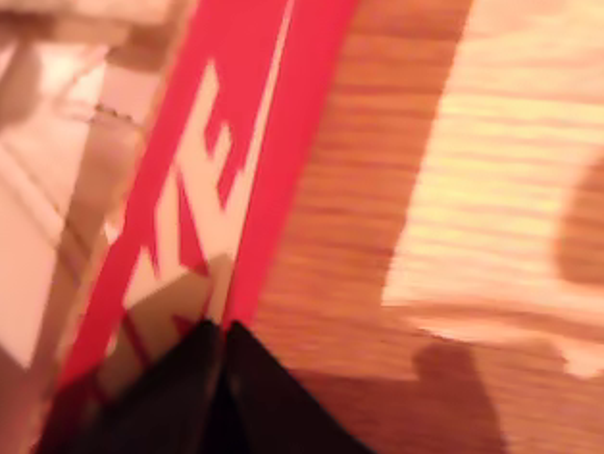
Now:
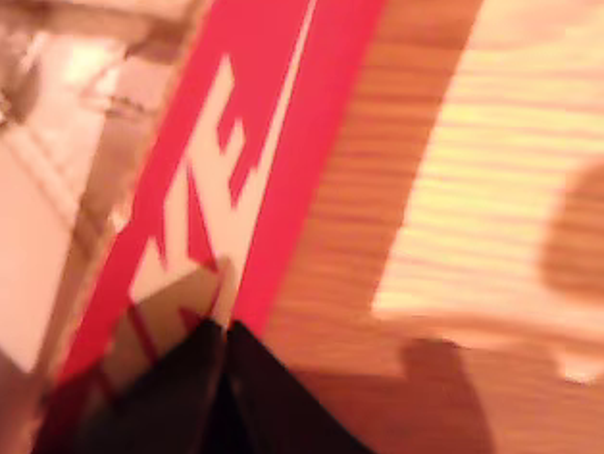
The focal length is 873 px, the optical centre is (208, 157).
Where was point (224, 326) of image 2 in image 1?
on the gripper
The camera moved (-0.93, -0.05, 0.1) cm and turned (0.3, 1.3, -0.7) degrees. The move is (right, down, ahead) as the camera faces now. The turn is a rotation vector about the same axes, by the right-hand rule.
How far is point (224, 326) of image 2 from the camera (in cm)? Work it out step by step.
Match in image 1: it moves with the camera, so can't triangulate
Depth ~ 13.0 cm
